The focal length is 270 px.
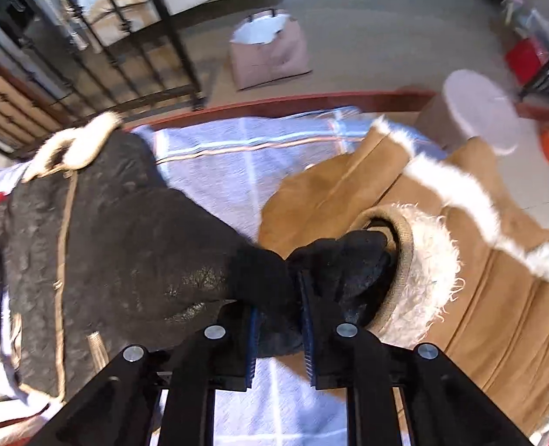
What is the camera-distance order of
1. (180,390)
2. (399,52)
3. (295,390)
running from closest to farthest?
(180,390)
(295,390)
(399,52)

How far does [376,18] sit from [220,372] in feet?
5.551

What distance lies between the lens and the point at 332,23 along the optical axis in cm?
109.7

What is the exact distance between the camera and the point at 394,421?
4.6cm

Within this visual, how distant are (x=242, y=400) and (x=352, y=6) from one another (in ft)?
5.937

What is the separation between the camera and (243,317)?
0.095m

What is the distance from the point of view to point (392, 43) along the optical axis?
1.060 m

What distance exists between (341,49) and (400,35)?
423 millimetres

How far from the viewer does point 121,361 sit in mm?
65

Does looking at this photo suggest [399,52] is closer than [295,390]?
No

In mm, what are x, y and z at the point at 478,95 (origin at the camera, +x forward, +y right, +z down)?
(613, 670, -413)

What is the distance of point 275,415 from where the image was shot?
0.365 meters

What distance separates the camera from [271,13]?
0.866 meters

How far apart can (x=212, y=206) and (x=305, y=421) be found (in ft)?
1.291

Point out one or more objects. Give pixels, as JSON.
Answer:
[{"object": "pink bag", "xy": [269, 50]}, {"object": "tan fleece-trimmed coat", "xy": [475, 278]}]

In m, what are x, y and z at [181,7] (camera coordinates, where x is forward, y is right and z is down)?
(0.883, -0.435, -0.995)

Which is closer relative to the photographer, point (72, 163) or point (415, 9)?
point (72, 163)

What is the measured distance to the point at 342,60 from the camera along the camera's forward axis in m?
1.032
